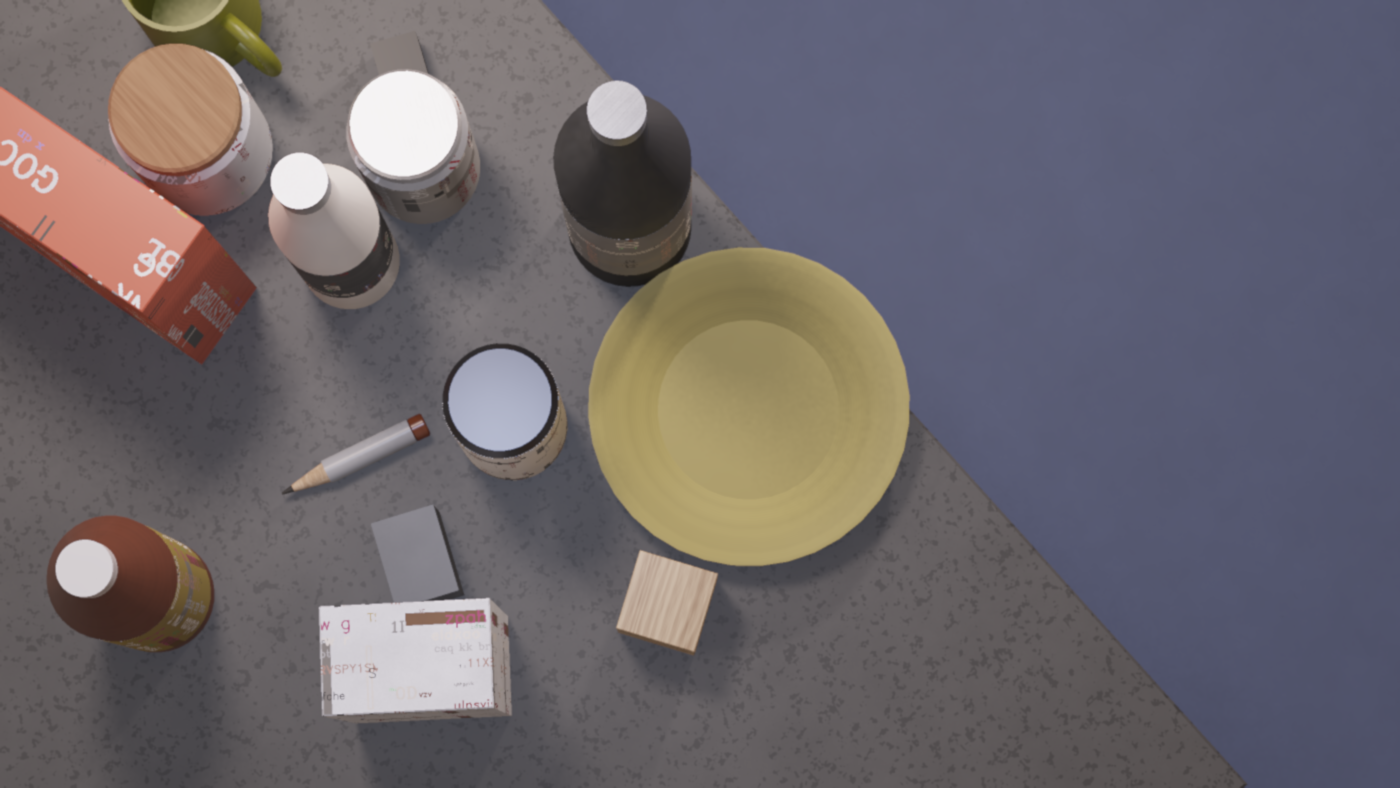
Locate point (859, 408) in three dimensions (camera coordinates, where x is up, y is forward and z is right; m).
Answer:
(-0.009, 1.735, 0.096)

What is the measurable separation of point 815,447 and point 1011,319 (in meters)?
0.82

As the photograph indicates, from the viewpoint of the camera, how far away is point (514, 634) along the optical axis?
1.73 meters

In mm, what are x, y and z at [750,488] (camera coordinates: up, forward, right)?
(-57, 1733, 30)

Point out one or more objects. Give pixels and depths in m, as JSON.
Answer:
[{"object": "box", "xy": [415, 661], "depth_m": 1.565}, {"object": "bottle", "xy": [129, 585], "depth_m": 1.551}]

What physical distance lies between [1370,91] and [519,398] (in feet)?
3.92

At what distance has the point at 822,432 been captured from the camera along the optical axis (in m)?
1.74

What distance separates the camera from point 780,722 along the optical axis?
5.636 ft

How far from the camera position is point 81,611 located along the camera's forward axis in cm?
155.6

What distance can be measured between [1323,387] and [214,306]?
1172mm

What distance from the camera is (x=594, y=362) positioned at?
1.73 metres

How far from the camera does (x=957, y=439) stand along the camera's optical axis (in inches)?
98.68

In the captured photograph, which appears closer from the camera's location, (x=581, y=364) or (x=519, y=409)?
(x=519, y=409)

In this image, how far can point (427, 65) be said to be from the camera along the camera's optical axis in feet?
5.82

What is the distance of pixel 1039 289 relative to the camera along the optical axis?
8.285 ft

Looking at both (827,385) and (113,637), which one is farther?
(827,385)

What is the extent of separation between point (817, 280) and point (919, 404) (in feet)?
2.59

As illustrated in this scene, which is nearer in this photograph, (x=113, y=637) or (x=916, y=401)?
(x=113, y=637)
